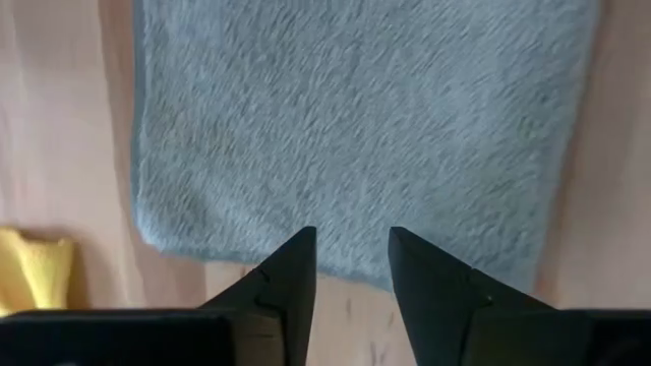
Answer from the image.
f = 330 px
If the photo were rotated 360 degrees, which side would the cloth near 35,260 end up on, left or right? Answer: left
When the cloth near 35,260 is dragged toward the photo's centre, which side of it trails, right or left? Answer: left
